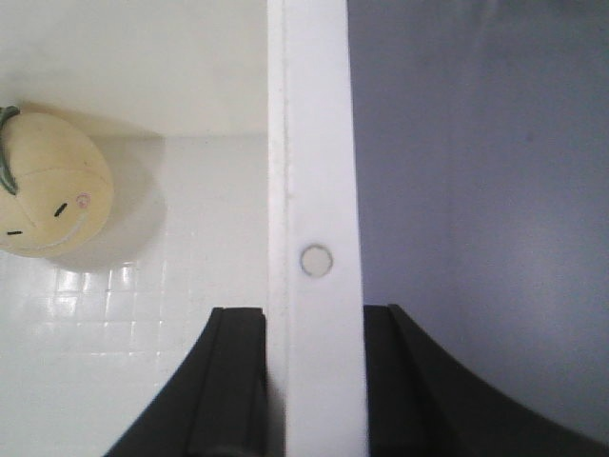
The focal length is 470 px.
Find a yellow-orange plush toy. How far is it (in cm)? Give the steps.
Location: (55, 178)
Opposite edges: (56, 117), (56, 254)
Span in the image = 254 - 117 = 137 px
True span: about 8.6 cm
Depth = focal length * true span / span in the image = 470 * 8.6 / 137 = 29.5 cm
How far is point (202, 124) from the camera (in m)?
0.307
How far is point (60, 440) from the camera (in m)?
0.297
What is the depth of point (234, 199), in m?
0.330
